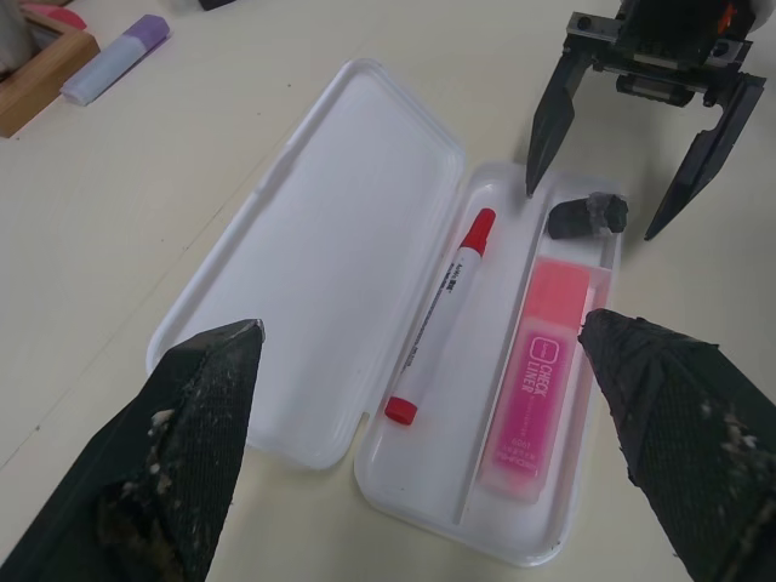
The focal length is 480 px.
<question>Fingers open to 0.05 m. Is the pink highlighter near column 521, row 439 too wide for them? (yes/no)</question>
<answer>No.</answer>
<question>Camera directions only: what left/right, up/down and forward/back move takes the marker near column 421, row 363 to the pink highlighter near column 521, row 439? I need it in meters.</question>
<answer>Right: 0.039 m / down: 0.027 m / back: 0.026 m.</answer>
